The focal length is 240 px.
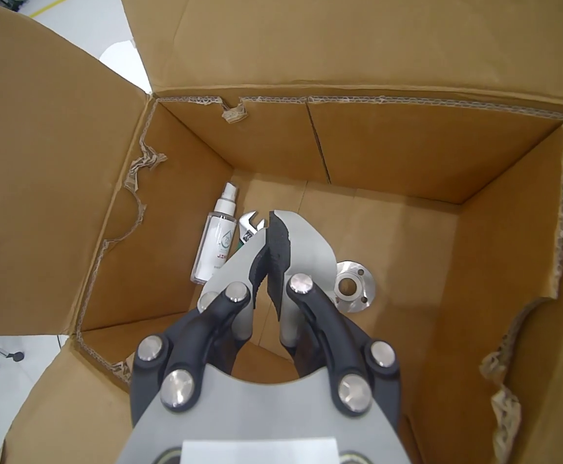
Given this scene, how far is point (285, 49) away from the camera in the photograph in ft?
0.438

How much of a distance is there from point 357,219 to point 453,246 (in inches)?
3.96

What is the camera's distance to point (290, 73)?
0.465ft

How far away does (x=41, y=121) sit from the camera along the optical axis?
0.478 ft

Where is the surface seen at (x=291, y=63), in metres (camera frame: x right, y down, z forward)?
(0.005, -0.102, 0.138)

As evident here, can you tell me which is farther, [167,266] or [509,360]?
[167,266]

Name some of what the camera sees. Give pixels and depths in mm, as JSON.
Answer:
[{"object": "metal flange", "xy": [354, 286], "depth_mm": 258}, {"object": "spray bottle", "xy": [217, 240], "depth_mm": 287}, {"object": "adjustable wrench", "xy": [249, 225], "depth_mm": 304}]

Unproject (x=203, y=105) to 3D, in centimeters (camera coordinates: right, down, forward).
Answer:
(-6.5, -10.5, 18.8)

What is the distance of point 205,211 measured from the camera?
294mm

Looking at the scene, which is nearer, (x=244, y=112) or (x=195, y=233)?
(x=244, y=112)

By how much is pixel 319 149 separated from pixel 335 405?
0.654ft

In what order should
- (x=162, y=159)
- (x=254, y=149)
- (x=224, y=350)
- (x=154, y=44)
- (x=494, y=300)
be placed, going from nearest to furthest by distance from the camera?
(x=224, y=350)
(x=494, y=300)
(x=154, y=44)
(x=162, y=159)
(x=254, y=149)

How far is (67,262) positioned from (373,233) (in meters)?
0.289

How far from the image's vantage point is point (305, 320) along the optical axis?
0.084m

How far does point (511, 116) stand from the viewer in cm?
11.7

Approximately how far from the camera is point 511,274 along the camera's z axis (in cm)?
13.5

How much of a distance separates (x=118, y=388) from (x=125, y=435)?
0.032 metres

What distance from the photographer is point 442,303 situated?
0.753 ft
